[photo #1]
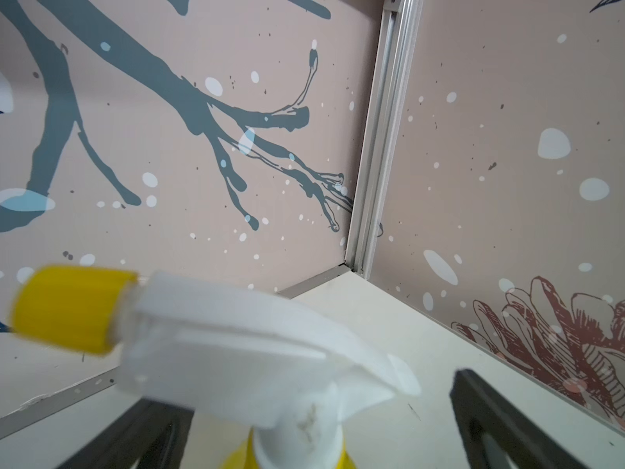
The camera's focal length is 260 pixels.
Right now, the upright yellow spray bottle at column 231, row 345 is 5.7 centimetres from the gripper tips.
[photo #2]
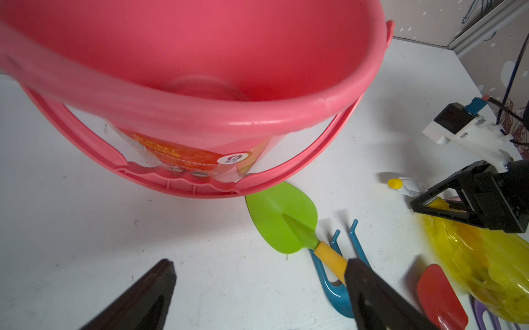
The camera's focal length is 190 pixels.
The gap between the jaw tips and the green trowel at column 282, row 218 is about 14.1 centimetres.
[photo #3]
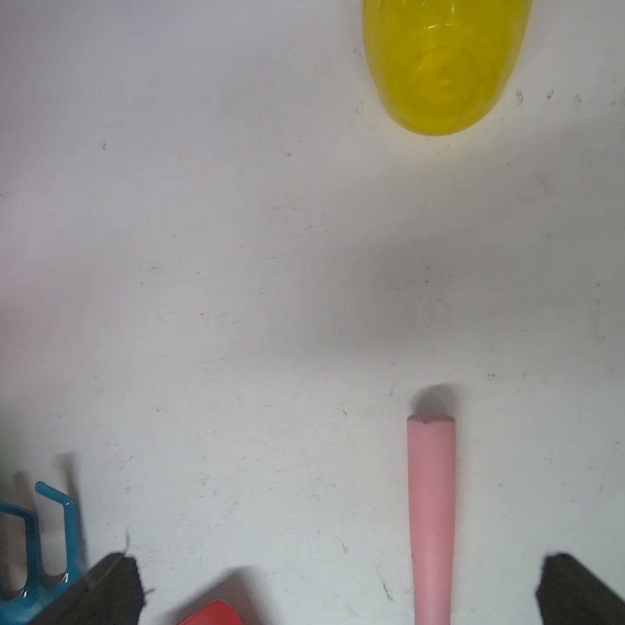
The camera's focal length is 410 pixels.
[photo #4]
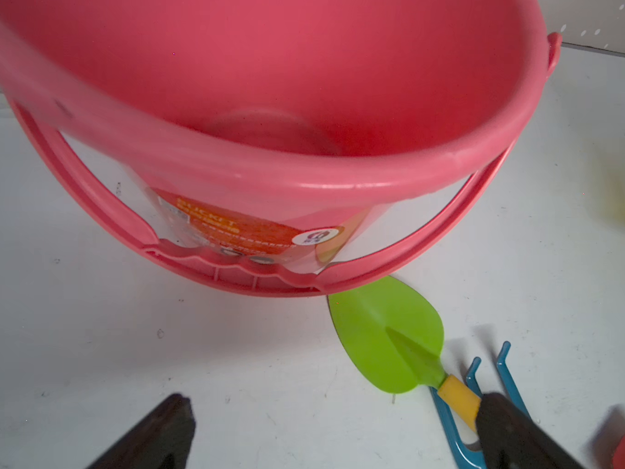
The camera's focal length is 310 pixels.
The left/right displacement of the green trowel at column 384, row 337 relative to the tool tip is 3.7 centimetres to the right.
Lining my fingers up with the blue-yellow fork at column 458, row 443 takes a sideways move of 8.9 centimetres to the right.
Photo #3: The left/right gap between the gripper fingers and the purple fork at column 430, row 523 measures 4.4 centimetres to the right.
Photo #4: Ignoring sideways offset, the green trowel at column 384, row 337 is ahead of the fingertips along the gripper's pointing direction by 11.8 centimetres.
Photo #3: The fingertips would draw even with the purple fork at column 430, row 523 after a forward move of 8.4 centimetres.
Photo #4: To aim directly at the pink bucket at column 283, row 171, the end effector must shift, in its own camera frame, up.
